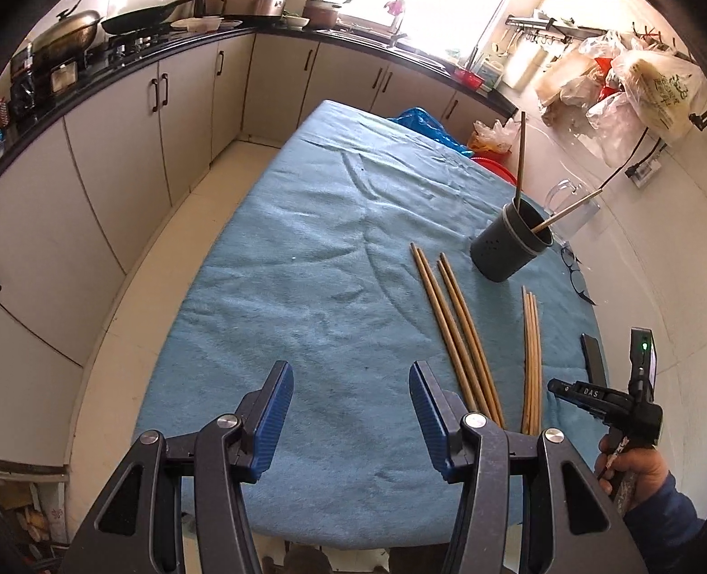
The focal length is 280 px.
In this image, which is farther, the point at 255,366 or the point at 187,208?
the point at 187,208

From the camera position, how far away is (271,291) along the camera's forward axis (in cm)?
24.0

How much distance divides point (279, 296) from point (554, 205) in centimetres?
69.1

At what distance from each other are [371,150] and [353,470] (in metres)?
0.456

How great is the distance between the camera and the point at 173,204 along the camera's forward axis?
103.3 centimetres

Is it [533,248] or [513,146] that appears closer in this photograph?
[533,248]

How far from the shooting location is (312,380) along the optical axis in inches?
8.29

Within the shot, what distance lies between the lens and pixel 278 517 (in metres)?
0.141

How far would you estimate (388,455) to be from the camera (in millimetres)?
193

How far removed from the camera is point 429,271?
0.315 m

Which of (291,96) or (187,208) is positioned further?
(291,96)

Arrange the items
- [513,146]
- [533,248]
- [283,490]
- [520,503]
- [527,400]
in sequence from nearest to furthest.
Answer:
1. [283,490]
2. [520,503]
3. [527,400]
4. [533,248]
5. [513,146]

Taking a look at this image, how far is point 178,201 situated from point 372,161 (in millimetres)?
1089

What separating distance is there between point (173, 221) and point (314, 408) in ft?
4.068

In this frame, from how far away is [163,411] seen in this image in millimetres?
156

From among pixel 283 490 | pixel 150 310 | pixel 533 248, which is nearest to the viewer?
pixel 283 490

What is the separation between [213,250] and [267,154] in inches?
59.58

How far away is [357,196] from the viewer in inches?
13.81

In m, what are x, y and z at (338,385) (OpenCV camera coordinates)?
(-0.012, 0.080, 0.215)

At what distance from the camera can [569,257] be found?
1.714 ft

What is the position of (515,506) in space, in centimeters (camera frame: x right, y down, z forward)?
(17.3, 23.0, 18.5)

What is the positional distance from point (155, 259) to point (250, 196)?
961 millimetres

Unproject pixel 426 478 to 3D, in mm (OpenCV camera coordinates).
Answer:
(62, 161, 188)
